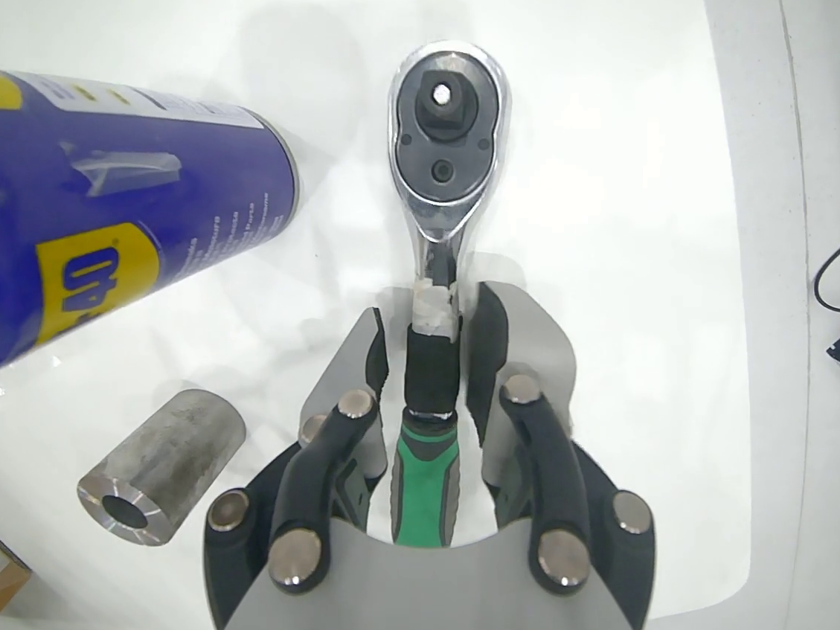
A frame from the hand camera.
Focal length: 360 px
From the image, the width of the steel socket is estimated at 36 mm.
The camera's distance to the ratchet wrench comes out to 88 mm.
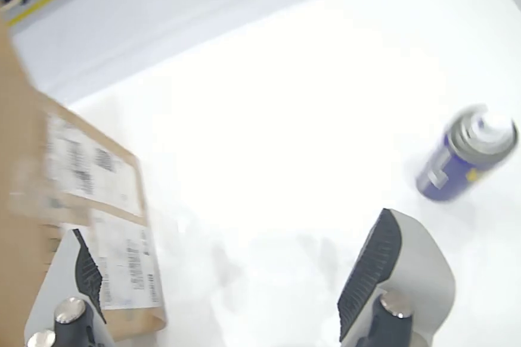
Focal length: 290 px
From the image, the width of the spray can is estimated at 37 mm.
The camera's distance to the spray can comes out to 200 mm.
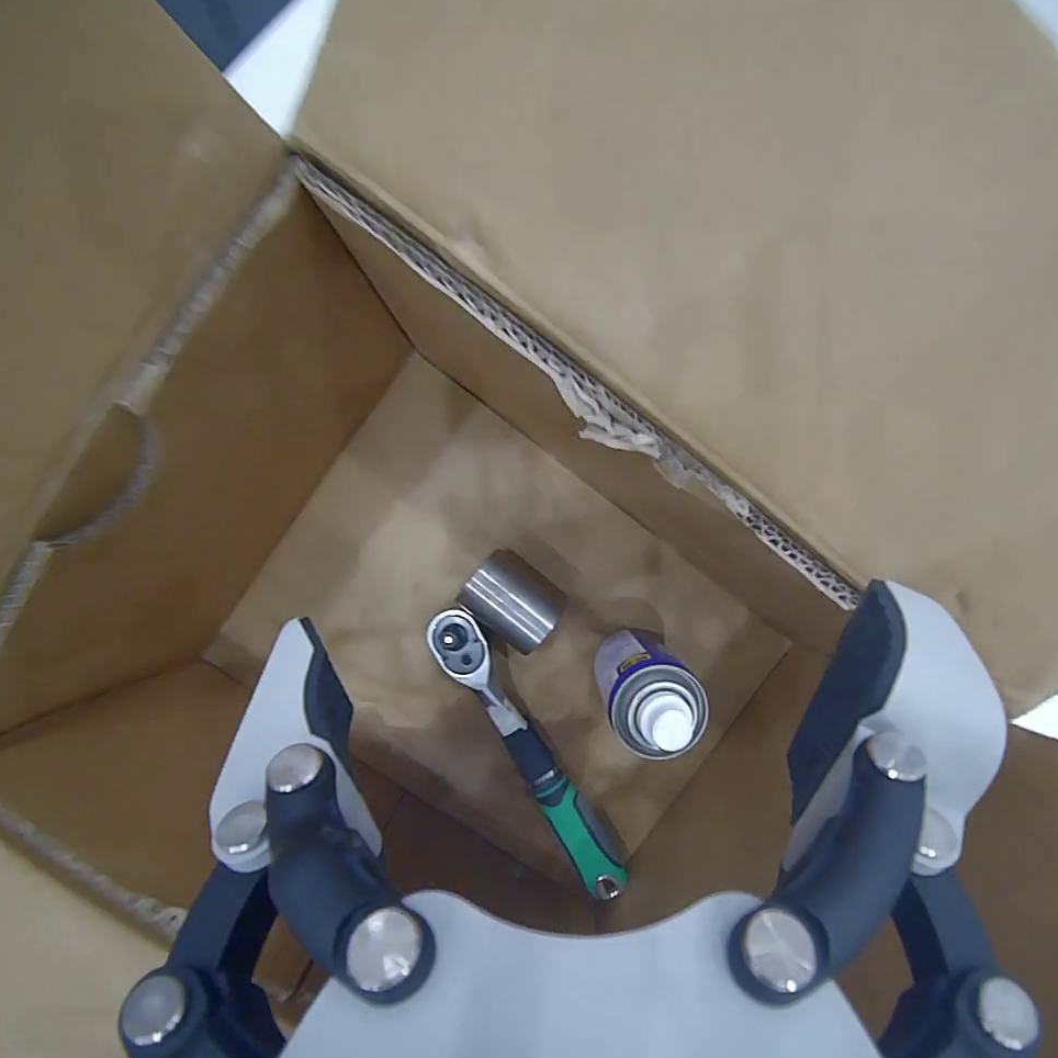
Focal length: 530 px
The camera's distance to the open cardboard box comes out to 142 mm.
